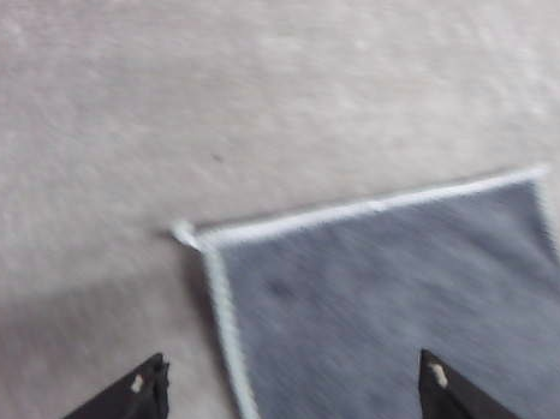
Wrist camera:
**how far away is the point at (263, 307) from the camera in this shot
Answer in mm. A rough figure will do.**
About 219 mm.

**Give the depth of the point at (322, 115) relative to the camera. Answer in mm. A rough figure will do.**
About 281 mm.

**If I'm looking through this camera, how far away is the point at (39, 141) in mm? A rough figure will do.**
About 203 mm.

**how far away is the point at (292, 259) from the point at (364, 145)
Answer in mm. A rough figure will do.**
About 86 mm.

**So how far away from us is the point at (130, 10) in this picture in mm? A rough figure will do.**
About 248 mm.

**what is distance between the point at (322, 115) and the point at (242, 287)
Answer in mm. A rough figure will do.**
About 108 mm.

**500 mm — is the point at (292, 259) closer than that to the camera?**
Yep.

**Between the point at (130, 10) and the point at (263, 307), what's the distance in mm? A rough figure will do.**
About 144 mm.

